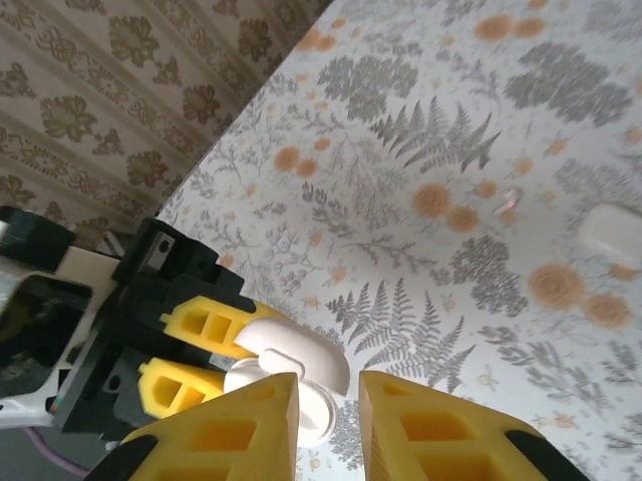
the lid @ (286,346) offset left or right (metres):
left by 0.014
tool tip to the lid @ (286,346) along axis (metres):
0.038
